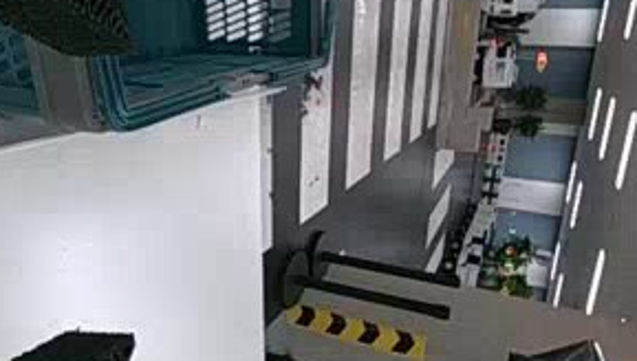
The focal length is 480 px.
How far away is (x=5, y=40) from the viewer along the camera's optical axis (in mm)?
254

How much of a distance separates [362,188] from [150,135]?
334.8cm

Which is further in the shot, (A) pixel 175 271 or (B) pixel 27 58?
(A) pixel 175 271

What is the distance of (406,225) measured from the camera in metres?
5.636

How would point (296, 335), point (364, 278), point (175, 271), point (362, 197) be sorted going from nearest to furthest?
point (175, 271)
point (296, 335)
point (364, 278)
point (362, 197)

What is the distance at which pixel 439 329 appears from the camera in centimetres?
265.7

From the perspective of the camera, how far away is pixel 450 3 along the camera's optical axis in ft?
19.872

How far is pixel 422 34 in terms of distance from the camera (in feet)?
15.806

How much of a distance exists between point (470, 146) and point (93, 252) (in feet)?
21.590

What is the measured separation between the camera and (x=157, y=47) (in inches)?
19.18

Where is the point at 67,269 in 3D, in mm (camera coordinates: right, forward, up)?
(-224, 419, -80)

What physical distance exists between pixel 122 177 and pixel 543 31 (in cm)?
1515.1

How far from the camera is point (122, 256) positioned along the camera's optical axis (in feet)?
1.574

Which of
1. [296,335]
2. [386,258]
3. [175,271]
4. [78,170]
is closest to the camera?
[78,170]

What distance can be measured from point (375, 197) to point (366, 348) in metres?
1.793

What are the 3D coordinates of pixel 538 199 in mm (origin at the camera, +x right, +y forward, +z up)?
(6446, 14020, -553)

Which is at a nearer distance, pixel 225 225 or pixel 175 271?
pixel 175 271

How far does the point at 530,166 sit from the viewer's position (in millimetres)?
14029

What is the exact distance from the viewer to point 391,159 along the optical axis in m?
4.499

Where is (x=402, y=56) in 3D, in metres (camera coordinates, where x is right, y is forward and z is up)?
(0.744, 4.299, 1.110)

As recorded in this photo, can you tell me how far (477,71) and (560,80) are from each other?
6122 millimetres

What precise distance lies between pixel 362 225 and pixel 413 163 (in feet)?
5.730
